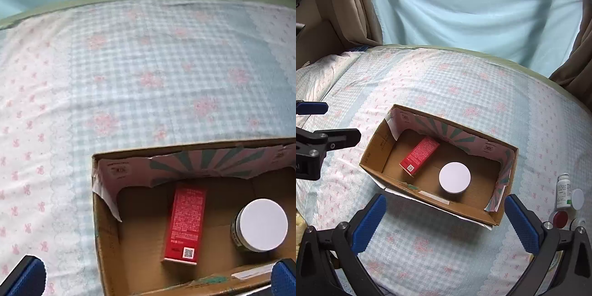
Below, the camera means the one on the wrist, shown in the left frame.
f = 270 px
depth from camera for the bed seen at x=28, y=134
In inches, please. Roughly 16.2 inches
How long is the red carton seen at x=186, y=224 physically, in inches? Roughly 3.8 inches
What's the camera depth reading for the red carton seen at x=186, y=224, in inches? Roughly 13.1 inches
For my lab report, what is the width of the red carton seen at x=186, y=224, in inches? Roughly 1.7 inches
